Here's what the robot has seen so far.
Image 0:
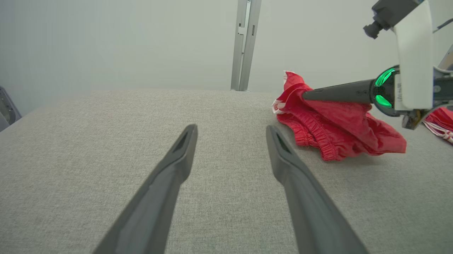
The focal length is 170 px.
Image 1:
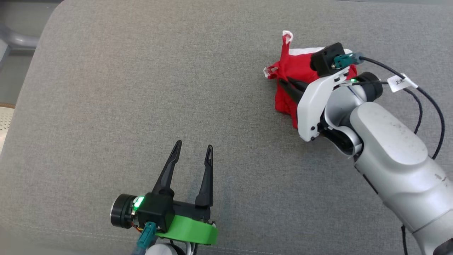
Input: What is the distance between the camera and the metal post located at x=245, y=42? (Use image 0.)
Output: around 67.3 cm
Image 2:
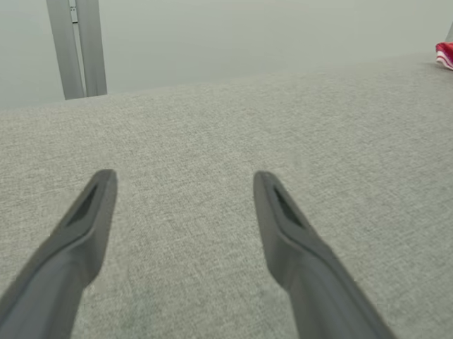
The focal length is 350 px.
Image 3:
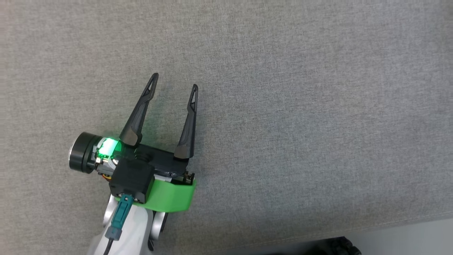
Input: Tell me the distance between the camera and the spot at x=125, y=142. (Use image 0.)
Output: around 25.8 cm
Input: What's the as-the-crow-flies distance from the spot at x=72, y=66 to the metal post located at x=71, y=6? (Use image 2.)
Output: around 9.5 cm
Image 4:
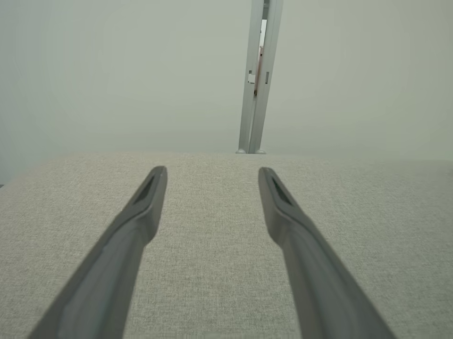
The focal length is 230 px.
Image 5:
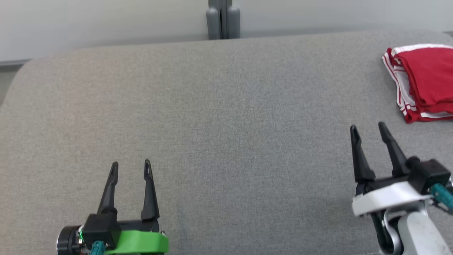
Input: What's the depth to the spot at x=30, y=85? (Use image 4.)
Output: around 65.0 cm
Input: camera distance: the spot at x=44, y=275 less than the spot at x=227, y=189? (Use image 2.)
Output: yes
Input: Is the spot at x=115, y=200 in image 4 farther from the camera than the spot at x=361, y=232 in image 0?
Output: yes
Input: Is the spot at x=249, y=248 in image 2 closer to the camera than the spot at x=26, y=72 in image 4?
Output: yes
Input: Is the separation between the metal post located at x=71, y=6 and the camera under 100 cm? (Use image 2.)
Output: yes
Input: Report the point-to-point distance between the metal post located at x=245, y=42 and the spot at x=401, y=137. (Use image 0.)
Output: around 57.6 cm
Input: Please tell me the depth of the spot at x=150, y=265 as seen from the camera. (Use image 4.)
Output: around 23.7 cm
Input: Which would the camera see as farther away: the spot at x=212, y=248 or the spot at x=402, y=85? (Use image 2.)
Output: the spot at x=402, y=85
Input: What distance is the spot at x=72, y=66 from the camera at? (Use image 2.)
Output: around 55.5 cm
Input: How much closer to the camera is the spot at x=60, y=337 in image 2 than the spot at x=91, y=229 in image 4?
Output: 20.8 cm
